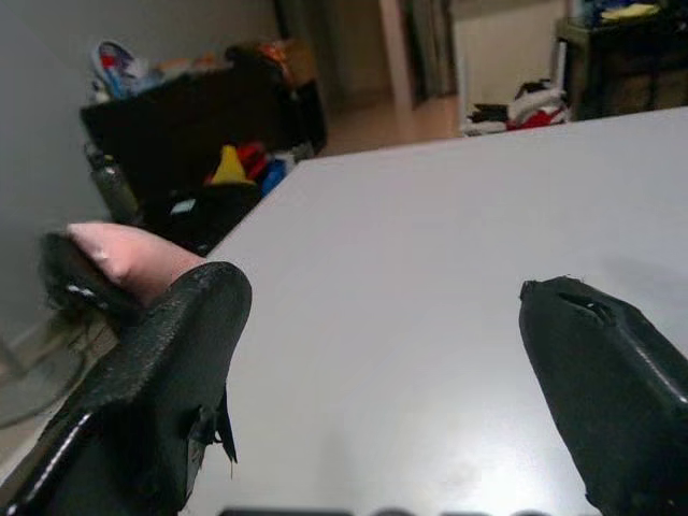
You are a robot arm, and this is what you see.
Query: The spot at (x=203, y=283) is how far from the camera? Report lengths in mm.
Result: 84
Query: Given the spot at (x=449, y=479) and the spot at (x=626, y=386), return the one closer to the camera.
Result: spot at (x=626, y=386)
Query: Find the distance between the spot at (x=317, y=452) and the camera. Report lengths in mm.
Result: 264
Query: distance camera the spot at (x=662, y=385)
Report lengths in mm.
Result: 61
